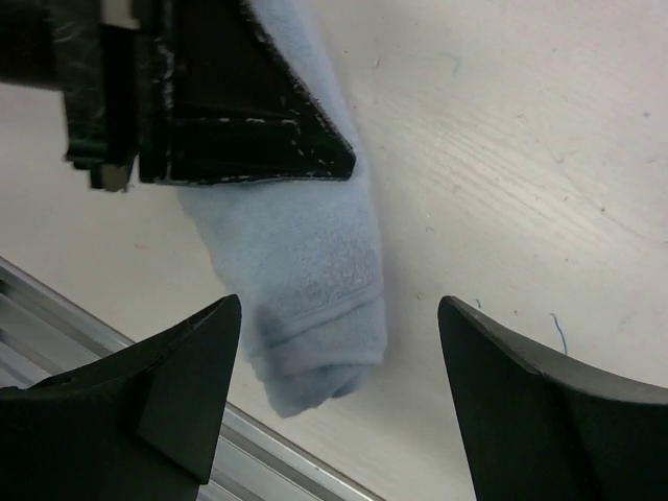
(1) Of the surface at (427,118) and the surface at (18,109), which one is farther from the camera?
Solution: the surface at (18,109)
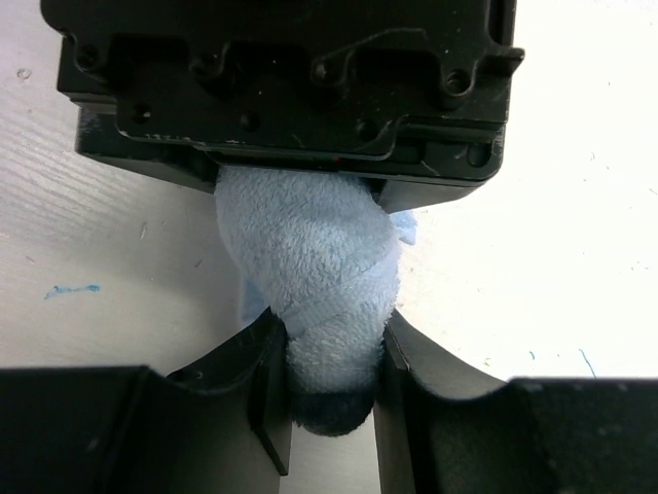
(2) Of the surface at (327,168) and the surface at (585,75), which one is farther from the camera?
Solution: the surface at (585,75)
